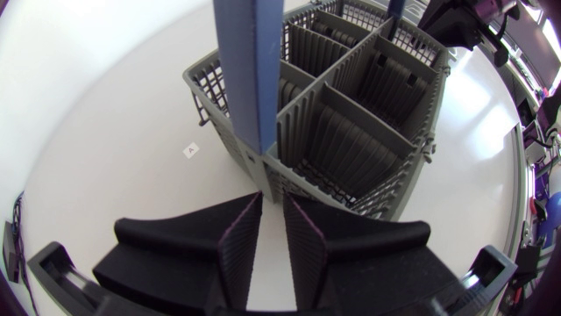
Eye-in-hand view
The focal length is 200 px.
- What distance separates the surface at (344, 105) from the surface at (132, 13)?
A. 52 cm
B. 34 cm
C. 14 cm
D. 22 cm
- A. 52 cm
- What's the range from the camera to the surface at (132, 13)?
A. 13 cm
B. 31 cm
C. 20 cm
- B. 31 cm
- Tell me how far into the scene the surface at (408, 211) sits, measured from the camera.
A. 18 cm
B. 25 cm
- A. 18 cm
- What distance is the surface at (344, 105) from the camera at?
A. 6 cm
B. 12 cm
- B. 12 cm
- Which has the larger distance to the camera, the surface at (156, 177) or the surface at (264, 298)?
A. the surface at (264, 298)
B. the surface at (156, 177)
- B. the surface at (156, 177)
